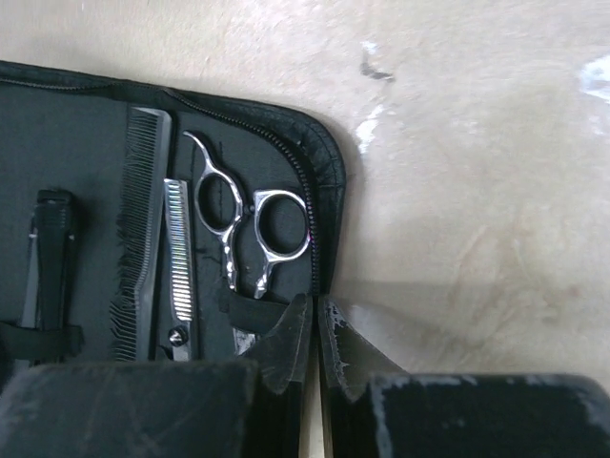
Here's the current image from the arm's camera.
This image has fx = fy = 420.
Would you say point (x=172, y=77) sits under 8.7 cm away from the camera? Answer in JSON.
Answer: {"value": false}
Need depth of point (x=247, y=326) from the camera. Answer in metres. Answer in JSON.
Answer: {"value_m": 0.174}
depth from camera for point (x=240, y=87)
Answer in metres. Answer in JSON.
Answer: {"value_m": 0.165}
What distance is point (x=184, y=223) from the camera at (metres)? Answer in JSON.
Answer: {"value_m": 0.178}
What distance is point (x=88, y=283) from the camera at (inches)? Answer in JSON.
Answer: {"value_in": 8.0}
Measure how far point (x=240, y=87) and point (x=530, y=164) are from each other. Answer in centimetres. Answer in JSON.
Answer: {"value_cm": 10.9}
